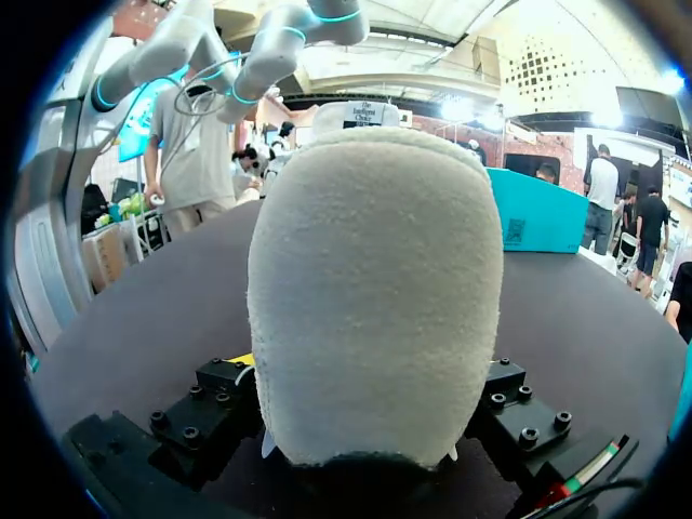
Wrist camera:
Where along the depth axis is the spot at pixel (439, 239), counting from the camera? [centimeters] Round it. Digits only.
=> 5
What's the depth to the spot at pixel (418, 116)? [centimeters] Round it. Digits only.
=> 526
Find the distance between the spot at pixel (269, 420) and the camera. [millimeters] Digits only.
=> 50
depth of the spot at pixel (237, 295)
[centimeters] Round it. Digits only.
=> 21
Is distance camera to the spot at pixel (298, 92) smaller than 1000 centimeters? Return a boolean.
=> True
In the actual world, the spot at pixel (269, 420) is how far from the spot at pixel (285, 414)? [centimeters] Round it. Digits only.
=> 1
